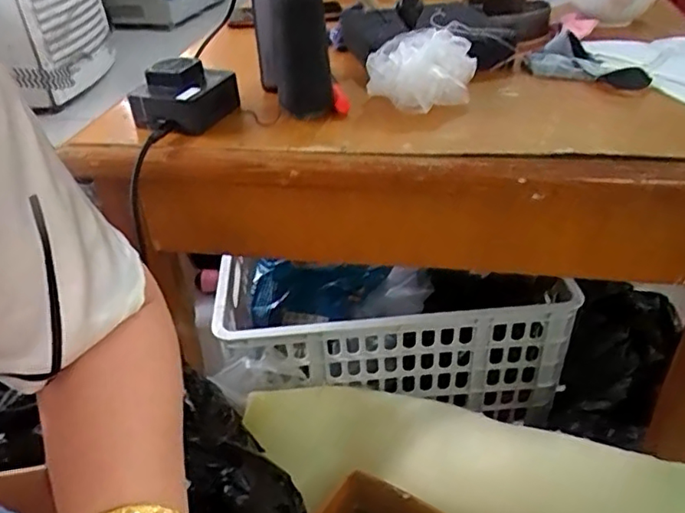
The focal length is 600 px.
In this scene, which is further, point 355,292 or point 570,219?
point 355,292

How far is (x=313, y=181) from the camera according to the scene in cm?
48.8

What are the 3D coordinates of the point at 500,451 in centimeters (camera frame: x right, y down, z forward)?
(19.2, 23.7, 72.5)

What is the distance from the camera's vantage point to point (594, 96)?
0.56 metres

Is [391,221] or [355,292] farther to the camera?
[355,292]

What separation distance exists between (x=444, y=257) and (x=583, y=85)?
0.737 feet

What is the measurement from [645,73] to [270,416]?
592 mm

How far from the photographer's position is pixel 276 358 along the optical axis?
783mm

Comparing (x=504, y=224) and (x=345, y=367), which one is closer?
(x=504, y=224)

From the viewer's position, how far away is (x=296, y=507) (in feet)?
2.06

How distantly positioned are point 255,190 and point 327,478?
43.4 cm

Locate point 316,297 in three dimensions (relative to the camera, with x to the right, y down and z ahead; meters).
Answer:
(-0.036, 0.058, 0.843)

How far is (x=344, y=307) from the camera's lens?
2.761 feet

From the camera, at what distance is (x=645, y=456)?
0.63 meters

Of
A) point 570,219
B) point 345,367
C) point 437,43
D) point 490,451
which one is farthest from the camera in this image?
point 345,367

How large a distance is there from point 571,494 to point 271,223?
0.46 meters

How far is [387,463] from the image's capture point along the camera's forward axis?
0.79 meters

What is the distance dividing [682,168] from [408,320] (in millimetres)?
389

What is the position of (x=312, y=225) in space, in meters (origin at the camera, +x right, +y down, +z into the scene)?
(-0.026, -0.027, 0.520)

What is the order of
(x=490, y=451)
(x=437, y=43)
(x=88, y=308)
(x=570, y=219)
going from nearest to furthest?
1. (x=88, y=308)
2. (x=570, y=219)
3. (x=437, y=43)
4. (x=490, y=451)

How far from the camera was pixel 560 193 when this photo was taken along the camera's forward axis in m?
0.46

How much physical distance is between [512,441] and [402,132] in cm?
42.4

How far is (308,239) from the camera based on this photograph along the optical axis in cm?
53.4
